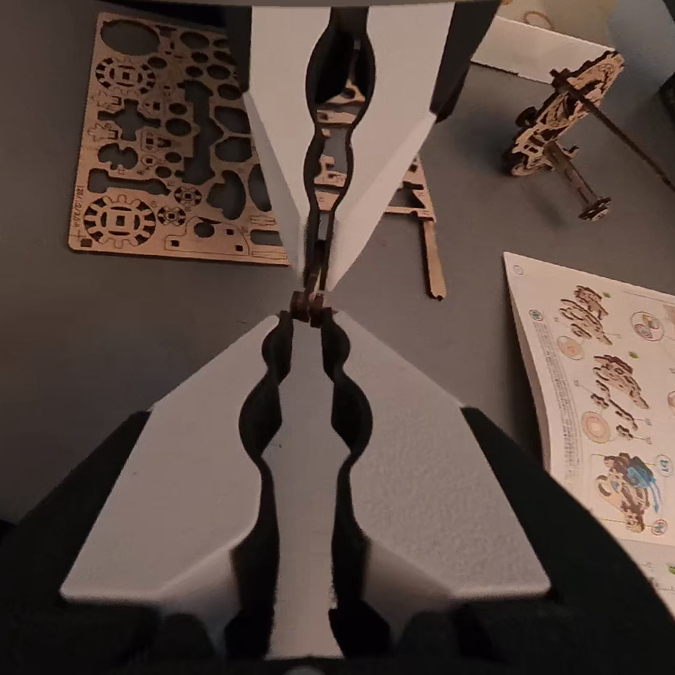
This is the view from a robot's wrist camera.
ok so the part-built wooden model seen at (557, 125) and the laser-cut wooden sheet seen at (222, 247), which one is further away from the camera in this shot The part-built wooden model
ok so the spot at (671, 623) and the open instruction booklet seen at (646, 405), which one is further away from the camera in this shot The open instruction booklet seen at (646, 405)
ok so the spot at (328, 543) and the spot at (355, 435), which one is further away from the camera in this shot The spot at (328, 543)
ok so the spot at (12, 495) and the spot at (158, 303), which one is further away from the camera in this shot The spot at (158, 303)
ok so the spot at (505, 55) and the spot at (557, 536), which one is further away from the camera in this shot The spot at (505, 55)
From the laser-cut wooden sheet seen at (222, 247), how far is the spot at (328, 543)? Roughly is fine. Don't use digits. One hundred forty millimetres
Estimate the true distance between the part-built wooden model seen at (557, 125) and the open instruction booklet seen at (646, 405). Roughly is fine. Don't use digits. One hundred seventy-five millimetres
